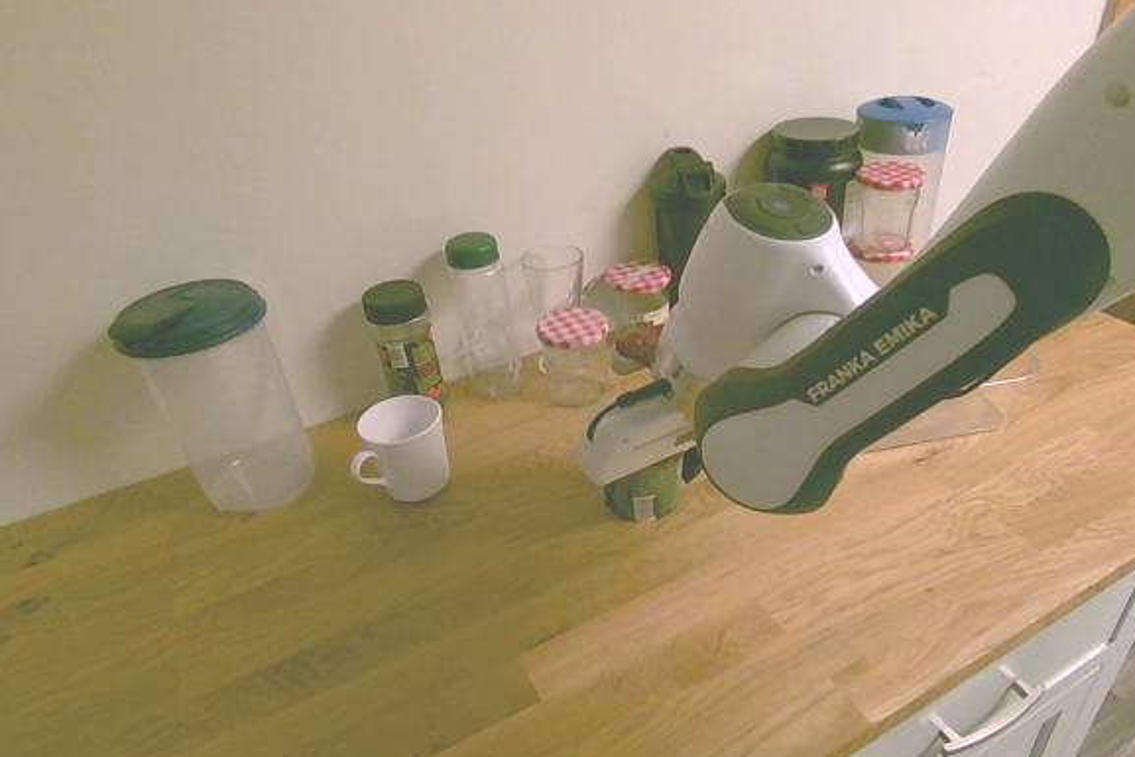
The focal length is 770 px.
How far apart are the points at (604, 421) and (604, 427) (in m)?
0.008
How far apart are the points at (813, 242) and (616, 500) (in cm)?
32.6
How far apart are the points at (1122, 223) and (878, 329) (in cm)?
10.5
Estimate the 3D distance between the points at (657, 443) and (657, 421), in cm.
3.7
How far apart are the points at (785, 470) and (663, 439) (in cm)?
20.3
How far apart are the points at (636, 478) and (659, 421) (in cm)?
9.9
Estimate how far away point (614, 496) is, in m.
0.715
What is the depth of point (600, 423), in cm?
58.0
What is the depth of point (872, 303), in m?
0.377
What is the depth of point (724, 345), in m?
0.532
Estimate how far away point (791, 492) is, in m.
0.446
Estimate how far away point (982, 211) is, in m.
0.337
